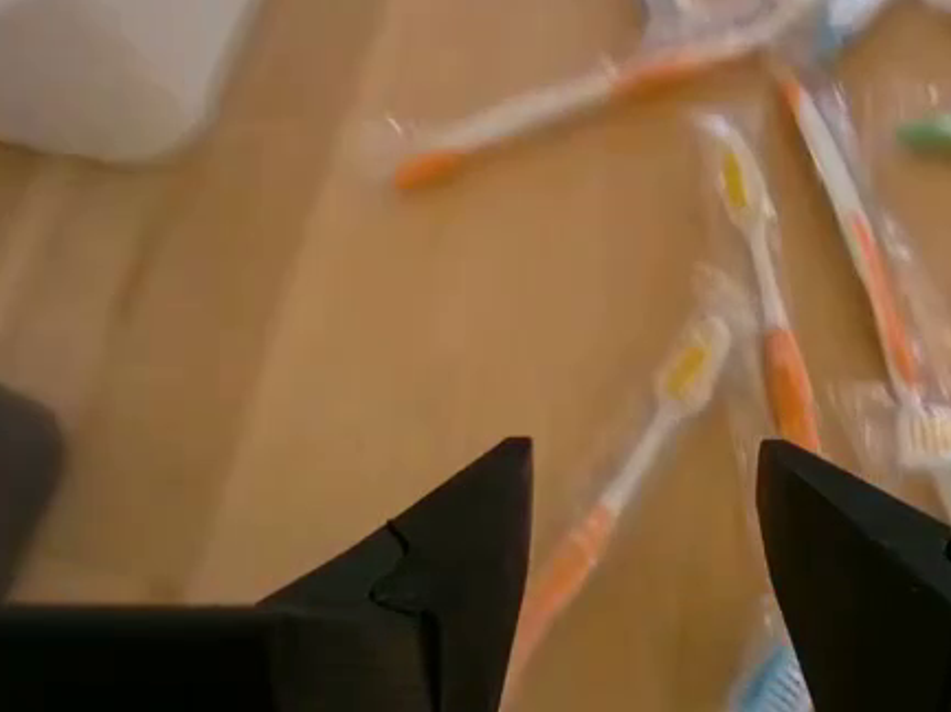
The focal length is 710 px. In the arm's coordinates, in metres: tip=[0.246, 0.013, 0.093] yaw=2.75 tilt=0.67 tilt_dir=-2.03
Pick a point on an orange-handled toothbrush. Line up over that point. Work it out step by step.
Orange-handled toothbrush: at (642, 447)
Going straight down, the gripper lands at: (596, 521)
Error right in the picture ≈ 0.015 m
Error up in the picture ≈ 0.022 m
Picture right, in the arm's axes = (cos(yaw), sin(yaw)) = (cos(2.75), sin(2.75)) = (-0.924, 0.382)
Picture up, in the arm's axes = (-sin(yaw), cos(yaw)) = (-0.382, -0.924)
Move = error right * picture right + error up * picture up = 0.015 * (-0.924, 0.382) + 0.022 * (-0.382, -0.924) = (-0.022, -0.015) m
Goal = tip + move = (0.246, 0.013) + (-0.022, -0.015) = (0.224, -0.002) m
Distance to move = sqrt((-0.022)^2 + (-0.015)^2) = 0.027 m
Lined up to begin with (within 0.02 m)? 0.027 >= 0.02, so no
